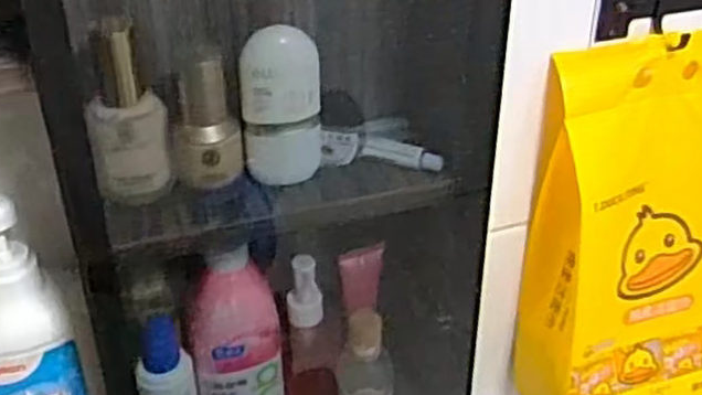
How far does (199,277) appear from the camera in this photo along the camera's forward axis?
1.835ft

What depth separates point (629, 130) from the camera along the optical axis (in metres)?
0.676

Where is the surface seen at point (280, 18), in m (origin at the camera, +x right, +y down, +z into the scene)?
(-0.044, -0.115, 0.517)

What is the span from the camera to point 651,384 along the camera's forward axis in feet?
2.492

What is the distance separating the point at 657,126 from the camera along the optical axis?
685 mm

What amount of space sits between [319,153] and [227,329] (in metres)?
0.147

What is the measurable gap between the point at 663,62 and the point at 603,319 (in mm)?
230

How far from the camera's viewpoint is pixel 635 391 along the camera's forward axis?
755 mm

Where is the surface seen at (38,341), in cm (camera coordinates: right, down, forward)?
(-19.7, 9.0, 53.2)

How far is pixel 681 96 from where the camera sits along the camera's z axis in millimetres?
679

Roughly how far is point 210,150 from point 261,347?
0.173 m

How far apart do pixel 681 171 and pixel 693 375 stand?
20.7 cm

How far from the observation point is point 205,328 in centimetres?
57.6

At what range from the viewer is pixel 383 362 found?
2.140 feet

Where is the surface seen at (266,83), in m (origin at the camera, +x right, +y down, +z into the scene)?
(-0.049, -0.068, 0.476)

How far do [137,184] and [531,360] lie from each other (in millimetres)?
442

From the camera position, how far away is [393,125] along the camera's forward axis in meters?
0.530
